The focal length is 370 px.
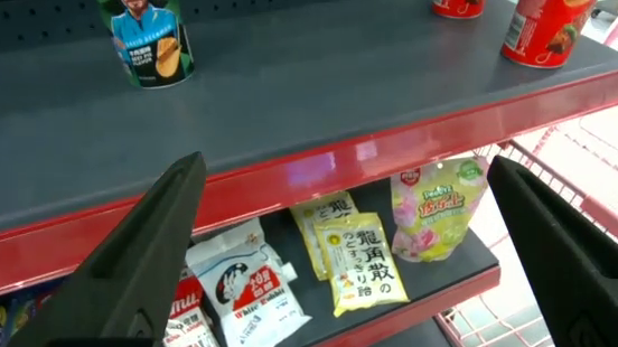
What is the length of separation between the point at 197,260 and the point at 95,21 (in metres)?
0.38

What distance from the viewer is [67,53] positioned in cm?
43.5

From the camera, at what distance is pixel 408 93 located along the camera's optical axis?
338mm

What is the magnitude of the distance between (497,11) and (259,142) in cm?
40.1

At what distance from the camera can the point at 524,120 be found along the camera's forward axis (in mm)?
351

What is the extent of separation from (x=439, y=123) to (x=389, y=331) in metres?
0.45

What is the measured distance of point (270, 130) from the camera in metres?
0.30

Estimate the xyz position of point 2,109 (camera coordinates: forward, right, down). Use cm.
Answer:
(35.1, -28.4, -6.0)

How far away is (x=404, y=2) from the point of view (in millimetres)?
525

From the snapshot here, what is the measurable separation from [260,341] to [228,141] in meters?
0.40

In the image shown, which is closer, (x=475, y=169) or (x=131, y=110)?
(x=131, y=110)

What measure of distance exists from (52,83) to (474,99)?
1.364 feet

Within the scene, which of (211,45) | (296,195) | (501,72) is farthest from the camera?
(211,45)

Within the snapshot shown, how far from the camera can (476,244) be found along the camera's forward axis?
711 mm

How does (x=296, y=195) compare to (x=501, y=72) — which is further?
(x=501, y=72)

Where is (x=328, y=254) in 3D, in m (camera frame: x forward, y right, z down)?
(0.666, 0.036, 0.149)

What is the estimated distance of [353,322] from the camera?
1.985 feet

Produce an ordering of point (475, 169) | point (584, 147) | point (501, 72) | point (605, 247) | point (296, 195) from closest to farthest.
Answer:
1. point (605, 247)
2. point (296, 195)
3. point (501, 72)
4. point (475, 169)
5. point (584, 147)

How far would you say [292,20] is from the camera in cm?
48.4

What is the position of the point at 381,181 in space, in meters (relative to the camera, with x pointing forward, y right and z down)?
(0.824, 0.163, 0.020)

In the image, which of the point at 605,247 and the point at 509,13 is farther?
the point at 509,13

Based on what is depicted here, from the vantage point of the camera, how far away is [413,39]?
16.86 inches

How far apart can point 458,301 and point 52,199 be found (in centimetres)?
65.1
